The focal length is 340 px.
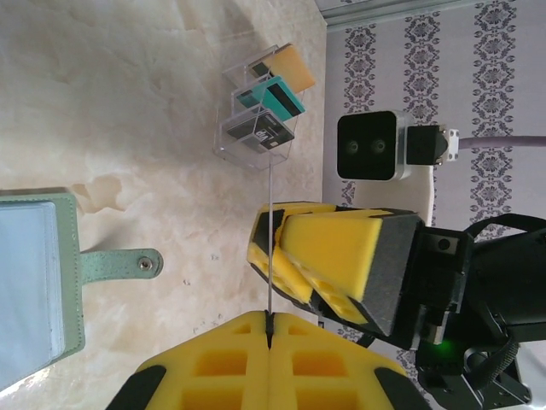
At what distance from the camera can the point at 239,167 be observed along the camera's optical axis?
420 millimetres

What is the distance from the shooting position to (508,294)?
197 mm

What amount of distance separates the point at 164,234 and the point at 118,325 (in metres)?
0.082

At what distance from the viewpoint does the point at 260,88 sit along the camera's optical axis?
14.22 inches

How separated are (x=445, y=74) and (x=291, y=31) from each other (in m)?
0.362

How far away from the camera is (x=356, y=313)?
14.5 cm

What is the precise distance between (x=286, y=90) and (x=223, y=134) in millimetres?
87

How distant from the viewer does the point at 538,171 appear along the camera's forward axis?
2.074 feet

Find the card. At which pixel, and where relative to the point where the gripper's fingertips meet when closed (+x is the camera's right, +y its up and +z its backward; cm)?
(263, 131), offset (-0.6, 12.3, -29.7)

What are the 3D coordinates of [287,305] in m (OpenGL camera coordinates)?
(0.036, -0.170, -0.588)

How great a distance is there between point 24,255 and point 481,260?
270 millimetres

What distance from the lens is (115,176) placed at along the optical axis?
0.816 feet

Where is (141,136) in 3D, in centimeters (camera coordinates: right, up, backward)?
(-10.2, 5.8, -27.1)

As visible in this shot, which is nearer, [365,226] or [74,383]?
[365,226]

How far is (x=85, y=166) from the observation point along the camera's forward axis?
22.6 centimetres

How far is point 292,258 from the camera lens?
136mm

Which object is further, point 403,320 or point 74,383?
point 74,383

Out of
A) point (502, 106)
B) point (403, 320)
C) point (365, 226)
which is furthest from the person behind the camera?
point (502, 106)
